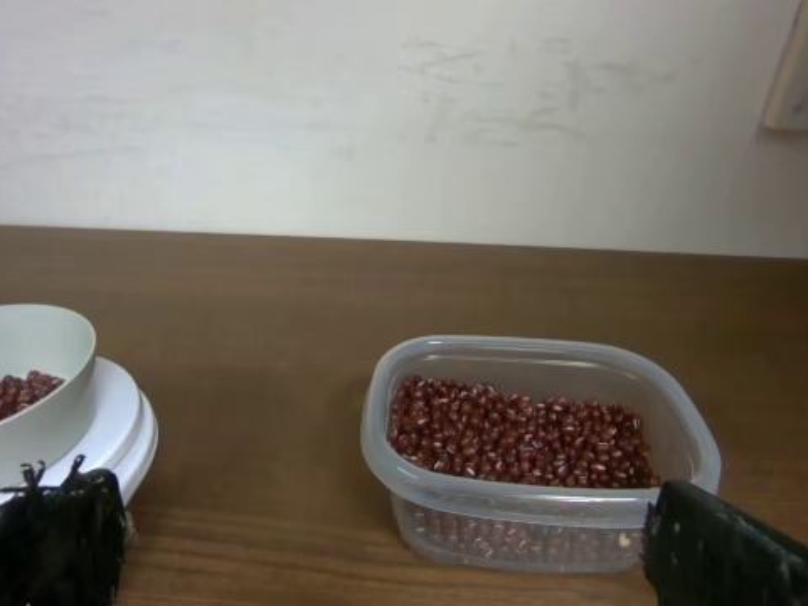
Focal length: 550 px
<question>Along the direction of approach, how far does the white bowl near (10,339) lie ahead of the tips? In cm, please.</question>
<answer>21</answer>
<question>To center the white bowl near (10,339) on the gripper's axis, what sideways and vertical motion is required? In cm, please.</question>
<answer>left 23, down 8</answer>
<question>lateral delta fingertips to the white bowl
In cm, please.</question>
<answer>left 23</answer>
